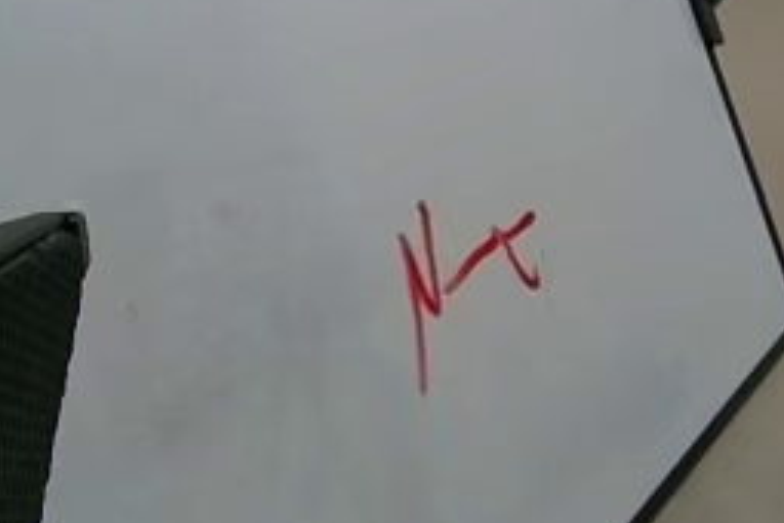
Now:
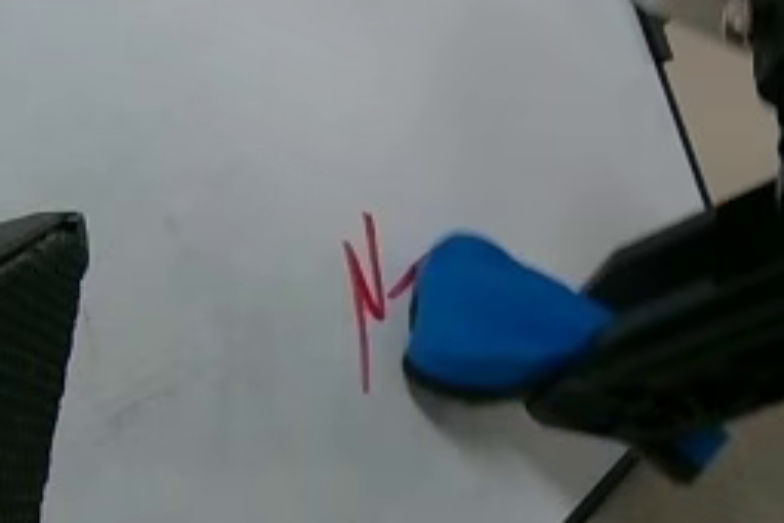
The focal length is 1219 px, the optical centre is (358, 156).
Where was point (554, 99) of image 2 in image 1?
[606, 81]
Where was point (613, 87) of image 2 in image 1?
[662, 69]
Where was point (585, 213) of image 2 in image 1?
[638, 201]
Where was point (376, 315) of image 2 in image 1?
[433, 310]
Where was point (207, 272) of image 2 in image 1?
[258, 263]
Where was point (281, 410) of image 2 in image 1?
[336, 412]
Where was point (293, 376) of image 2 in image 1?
[348, 376]
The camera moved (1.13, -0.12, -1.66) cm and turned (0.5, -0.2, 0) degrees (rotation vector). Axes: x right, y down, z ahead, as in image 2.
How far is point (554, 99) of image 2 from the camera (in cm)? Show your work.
In image 1: (606, 81)
Lens distortion: small
Corrected for the turn = (606, 81) rotated by (-0.5, 0.2, 0) degrees = (610, 92)
Disparity in x = 610 − 554 = 56 px
Pixels from centre = 610 − 358 = 252 px
Depth = (focal length × move right − pixels from centre × move ahead) ÷ disparity = (1219 × 1.13 − 252 × (-1.66)) ÷ 56 = (1377.47 − (-418.32)) ÷ 56 = 1795.79 ÷ 56 = 32.1 cm
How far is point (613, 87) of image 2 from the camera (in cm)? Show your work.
In image 1: (662, 69)
Lens distortion: small
Corrected for the turn = (662, 69) rotated by (-0.5, 0.2, 0) degrees = (666, 80)
Disparity in x = 666 − 613 = 53 px
Pixels from centre = 666 − 358 = 308 px
Depth = (focal length × move right − pixels from centre × move ahead) ÷ disparity = (1219 × 1.13 − 308 × (-1.66)) ÷ 53 = (1377.47 − (-511.28)) ÷ 53 = 1888.75 ÷ 53 = 35.6 cm
